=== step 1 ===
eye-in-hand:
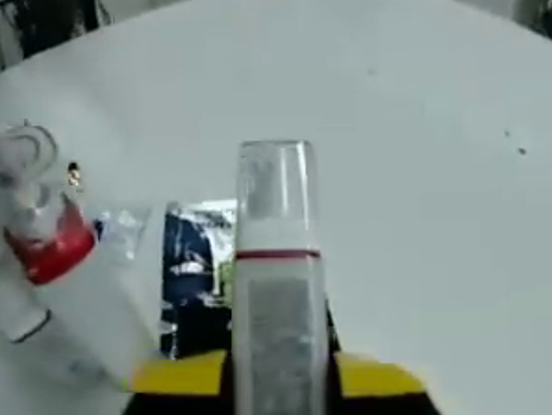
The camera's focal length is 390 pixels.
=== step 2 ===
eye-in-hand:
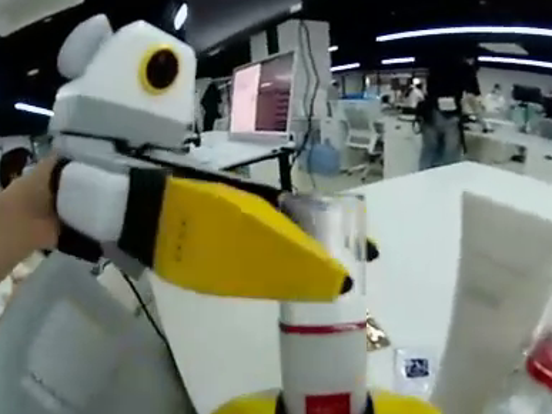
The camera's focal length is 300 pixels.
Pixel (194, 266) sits 7.6 centimeters from the camera.
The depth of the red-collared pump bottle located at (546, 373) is 7.4 centimeters.
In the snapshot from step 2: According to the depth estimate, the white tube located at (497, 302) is 10.7 centimeters from the camera.
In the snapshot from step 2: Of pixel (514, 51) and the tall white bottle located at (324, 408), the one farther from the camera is pixel (514, 51).
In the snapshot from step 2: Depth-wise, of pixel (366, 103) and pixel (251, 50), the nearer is pixel (366, 103).
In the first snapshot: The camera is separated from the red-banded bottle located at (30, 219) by 12.6 centimeters.
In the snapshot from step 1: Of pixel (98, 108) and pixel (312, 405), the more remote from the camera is pixel (98, 108).
